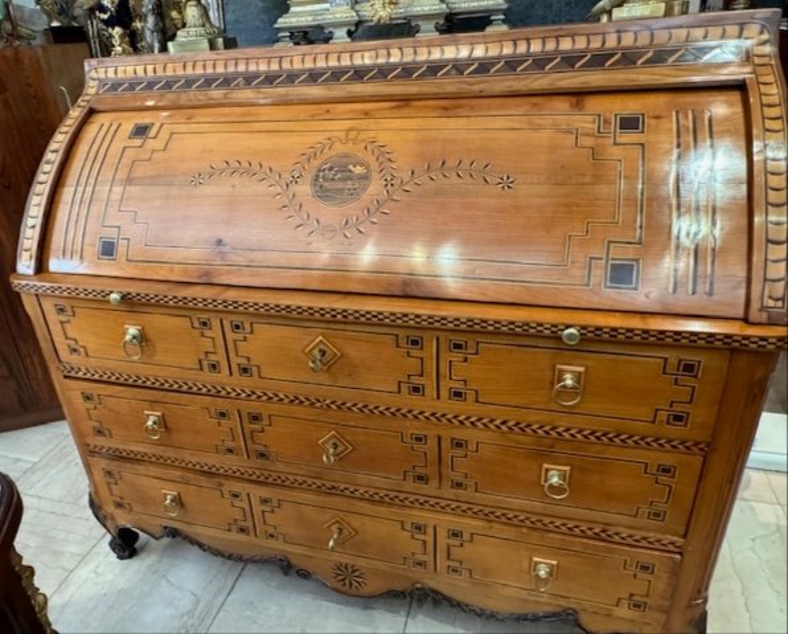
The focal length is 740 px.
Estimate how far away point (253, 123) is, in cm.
134.4
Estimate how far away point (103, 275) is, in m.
1.35
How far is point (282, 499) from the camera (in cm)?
146.8
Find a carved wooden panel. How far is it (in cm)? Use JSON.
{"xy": [421, 191], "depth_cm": 121.4}
